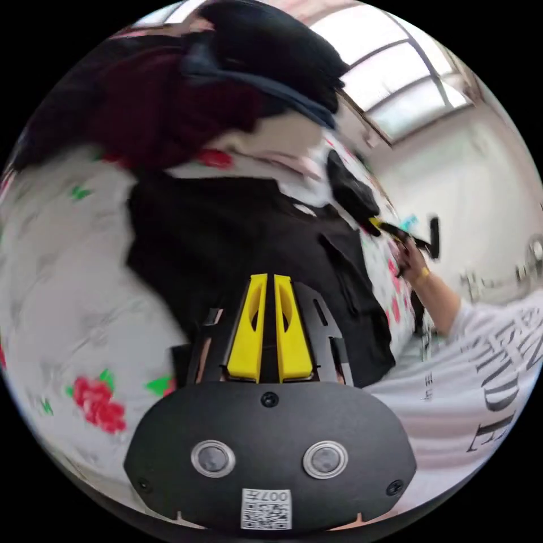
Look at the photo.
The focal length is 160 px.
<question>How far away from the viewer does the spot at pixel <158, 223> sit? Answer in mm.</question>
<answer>Estimated at 189 mm.</answer>
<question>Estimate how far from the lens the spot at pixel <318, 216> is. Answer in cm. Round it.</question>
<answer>Roughly 42 cm.</answer>
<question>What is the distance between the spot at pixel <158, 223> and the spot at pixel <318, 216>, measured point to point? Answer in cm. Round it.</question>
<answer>approx 38 cm</answer>
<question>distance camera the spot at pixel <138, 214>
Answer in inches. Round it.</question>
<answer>That's 7 in.</answer>
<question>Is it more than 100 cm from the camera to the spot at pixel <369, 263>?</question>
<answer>no</answer>
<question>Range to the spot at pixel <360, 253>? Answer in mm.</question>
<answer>Roughly 458 mm.</answer>
